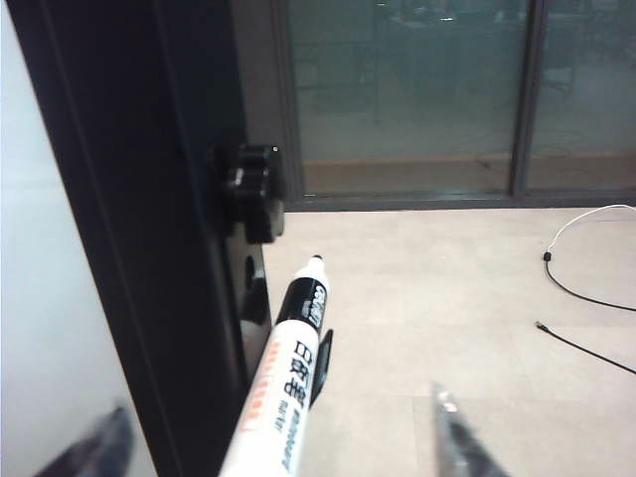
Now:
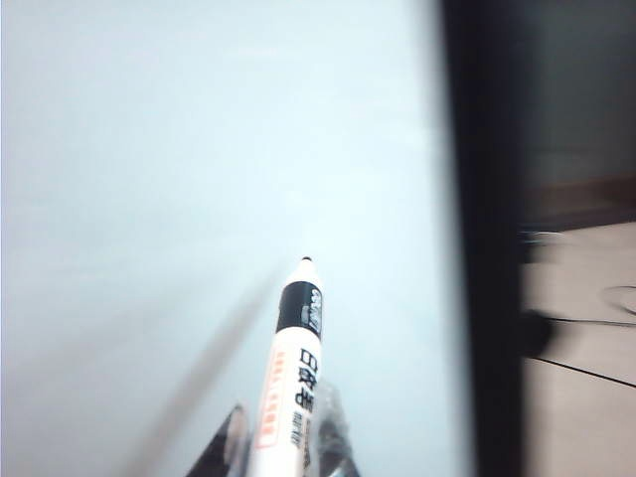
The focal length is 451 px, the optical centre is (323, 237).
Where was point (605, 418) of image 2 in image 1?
out of view
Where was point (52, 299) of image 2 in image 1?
out of view
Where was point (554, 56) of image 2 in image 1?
out of view
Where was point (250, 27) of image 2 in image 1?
out of view
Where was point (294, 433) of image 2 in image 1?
on the gripper
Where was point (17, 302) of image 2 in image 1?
out of view
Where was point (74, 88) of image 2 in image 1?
out of view
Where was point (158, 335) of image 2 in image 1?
out of view
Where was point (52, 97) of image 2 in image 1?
out of view
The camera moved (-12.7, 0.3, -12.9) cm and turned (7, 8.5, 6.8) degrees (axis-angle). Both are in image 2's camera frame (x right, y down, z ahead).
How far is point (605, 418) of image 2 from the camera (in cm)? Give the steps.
Match in image 1: out of view, so can't triangulate
Depth by eye ≈ 130.8 cm
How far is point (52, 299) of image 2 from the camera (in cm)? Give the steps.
Match in image 1: out of view, so can't triangulate
Depth by eye ≈ 21.7 cm
